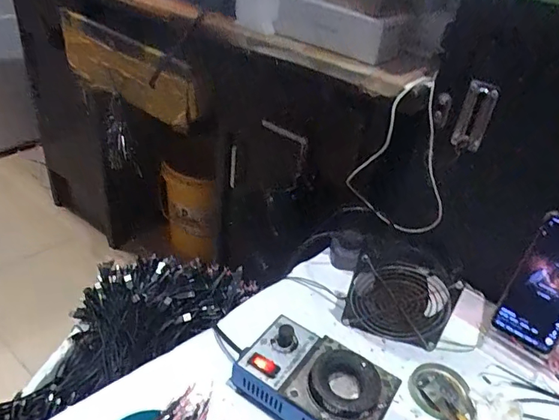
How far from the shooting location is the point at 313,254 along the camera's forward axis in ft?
2.238

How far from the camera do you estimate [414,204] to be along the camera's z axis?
646mm

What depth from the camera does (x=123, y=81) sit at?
35.35 inches

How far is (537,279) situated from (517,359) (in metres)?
0.100

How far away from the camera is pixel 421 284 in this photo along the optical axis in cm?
52.6

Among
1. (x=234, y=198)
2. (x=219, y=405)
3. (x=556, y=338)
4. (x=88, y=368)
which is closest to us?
(x=219, y=405)

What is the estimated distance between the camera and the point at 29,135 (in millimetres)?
1485

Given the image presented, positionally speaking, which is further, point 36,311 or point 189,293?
point 36,311

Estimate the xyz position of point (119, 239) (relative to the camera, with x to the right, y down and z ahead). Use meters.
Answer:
(-0.508, 0.094, 1.455)

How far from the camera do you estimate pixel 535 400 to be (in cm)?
51.9

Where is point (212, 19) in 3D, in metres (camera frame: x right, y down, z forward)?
(-0.110, -0.309, 0.746)

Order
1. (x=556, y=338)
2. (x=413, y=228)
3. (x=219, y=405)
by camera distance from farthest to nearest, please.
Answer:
1. (x=413, y=228)
2. (x=556, y=338)
3. (x=219, y=405)

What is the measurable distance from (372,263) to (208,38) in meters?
0.479

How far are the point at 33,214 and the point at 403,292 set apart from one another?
1.330 meters

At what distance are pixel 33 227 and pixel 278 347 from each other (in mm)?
1247

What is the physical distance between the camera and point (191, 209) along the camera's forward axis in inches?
50.62

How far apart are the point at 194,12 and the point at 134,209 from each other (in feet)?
2.325

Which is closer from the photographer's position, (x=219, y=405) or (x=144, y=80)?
(x=219, y=405)

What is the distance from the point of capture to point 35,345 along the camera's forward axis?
4.692ft

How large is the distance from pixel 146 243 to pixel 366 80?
3.498 ft

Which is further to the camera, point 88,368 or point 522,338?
point 88,368

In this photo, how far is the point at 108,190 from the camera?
1323 mm

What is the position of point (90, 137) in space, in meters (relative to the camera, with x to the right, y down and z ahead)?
(-0.483, -0.186, 1.176)
